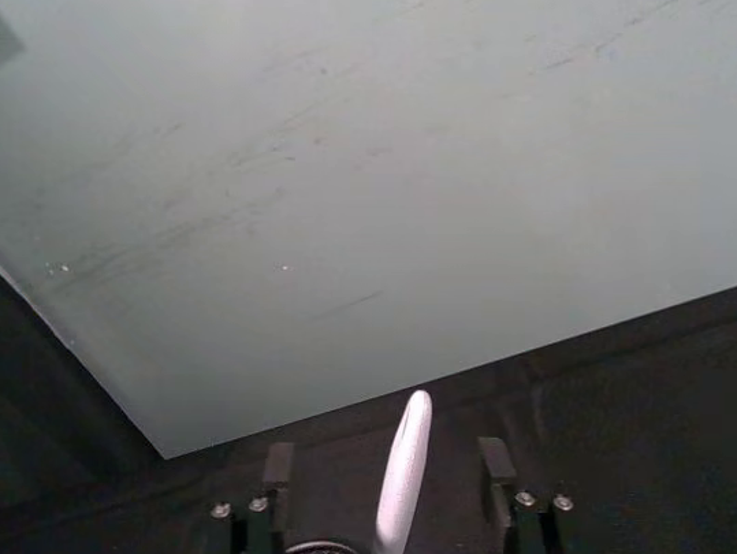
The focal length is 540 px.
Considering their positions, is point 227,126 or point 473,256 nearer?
point 227,126

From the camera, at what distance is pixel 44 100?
0.681 m

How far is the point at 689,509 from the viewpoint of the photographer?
28.1 cm

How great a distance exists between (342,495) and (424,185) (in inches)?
16.30

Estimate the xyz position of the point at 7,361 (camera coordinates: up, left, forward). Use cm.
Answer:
(-13.0, 55.3, 80.2)

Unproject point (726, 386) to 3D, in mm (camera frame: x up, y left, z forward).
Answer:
(-65, -212, 326)

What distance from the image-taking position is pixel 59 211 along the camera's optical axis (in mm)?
758

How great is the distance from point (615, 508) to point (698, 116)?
0.502 m

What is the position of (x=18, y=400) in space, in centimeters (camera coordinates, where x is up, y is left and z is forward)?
(-19.2, 54.7, 82.0)

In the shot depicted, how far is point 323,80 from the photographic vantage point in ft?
2.086

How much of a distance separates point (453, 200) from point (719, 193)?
12.43 inches

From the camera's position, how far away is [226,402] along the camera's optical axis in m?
0.896

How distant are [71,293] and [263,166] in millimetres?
393

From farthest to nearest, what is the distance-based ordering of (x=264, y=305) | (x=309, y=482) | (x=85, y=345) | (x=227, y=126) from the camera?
(x=85, y=345)
(x=264, y=305)
(x=227, y=126)
(x=309, y=482)

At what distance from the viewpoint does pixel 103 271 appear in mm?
800

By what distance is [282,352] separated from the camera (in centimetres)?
83.3

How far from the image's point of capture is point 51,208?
75.8cm

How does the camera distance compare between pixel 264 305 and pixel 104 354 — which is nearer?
pixel 264 305

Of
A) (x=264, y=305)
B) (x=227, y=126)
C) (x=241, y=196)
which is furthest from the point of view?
(x=264, y=305)

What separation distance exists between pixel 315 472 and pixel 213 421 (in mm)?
562

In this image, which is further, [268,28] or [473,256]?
[473,256]

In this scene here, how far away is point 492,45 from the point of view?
1.967 feet

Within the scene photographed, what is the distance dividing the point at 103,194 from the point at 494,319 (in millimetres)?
578
